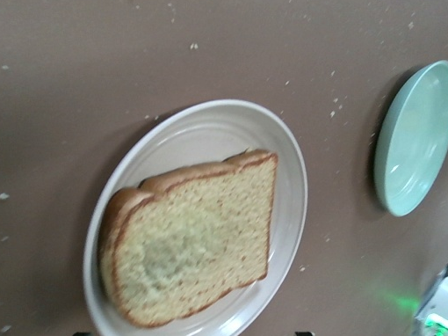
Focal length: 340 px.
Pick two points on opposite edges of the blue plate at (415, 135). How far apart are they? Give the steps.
Physical size: about 19.0 cm
Edges: (390, 211), (440, 61)
Size in pixels = sqrt((440 - 390)^2 + (211 - 61)^2) = 158 px
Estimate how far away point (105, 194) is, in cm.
19.7
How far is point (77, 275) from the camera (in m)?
0.215
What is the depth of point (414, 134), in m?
0.464
